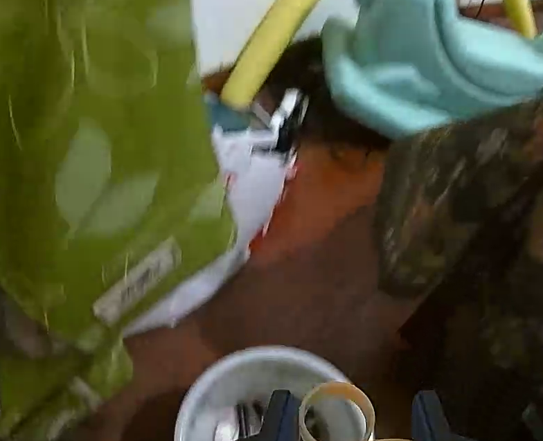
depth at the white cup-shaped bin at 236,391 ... 0.429 metres
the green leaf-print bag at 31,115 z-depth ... 0.125 metres
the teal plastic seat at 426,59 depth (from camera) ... 0.650 metres
